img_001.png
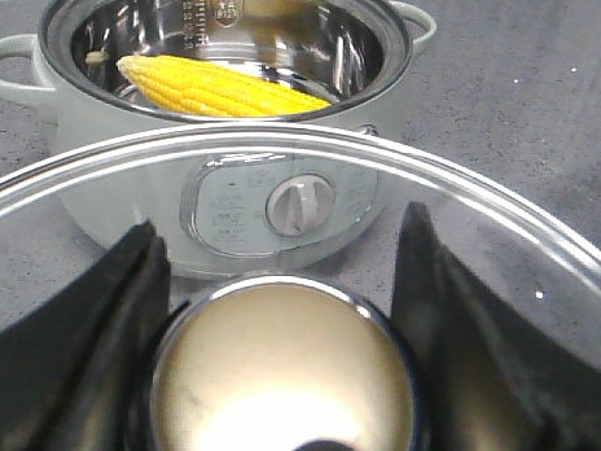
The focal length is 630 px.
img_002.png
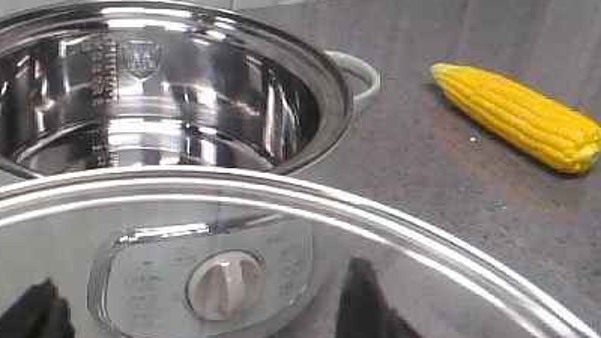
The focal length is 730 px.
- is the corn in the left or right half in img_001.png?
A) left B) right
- A) left
